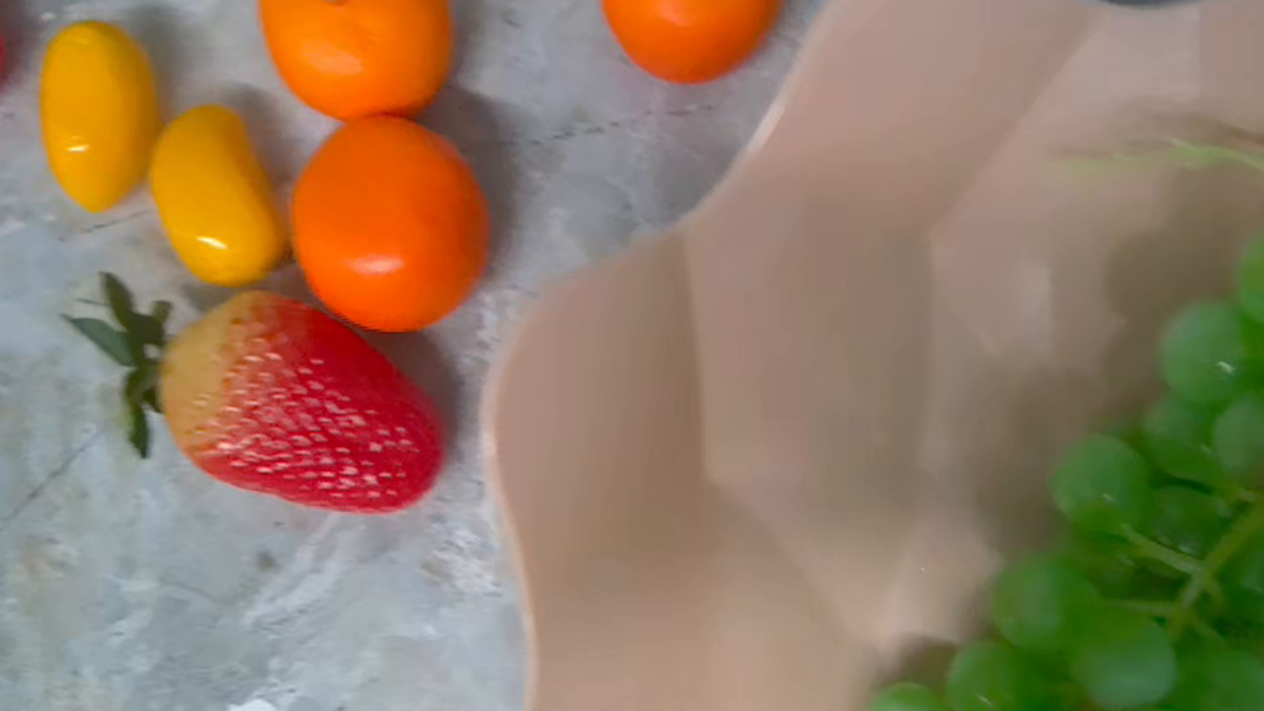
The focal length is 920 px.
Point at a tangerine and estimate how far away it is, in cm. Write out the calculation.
Pixel: (390, 204)
Endpoints: (292, 223), (486, 223)
Size in pixels = 486 − 292 = 194 px
Real size ≈ 4.2 cm
Distance = focal length × real size ÷ size in pixels = 920 × 4.2 ÷ 194 = 19.9 cm
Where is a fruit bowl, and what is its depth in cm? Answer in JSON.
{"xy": [781, 414], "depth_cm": 19.9}
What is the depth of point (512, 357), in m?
0.153
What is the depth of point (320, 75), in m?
0.203
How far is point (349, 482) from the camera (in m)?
0.201
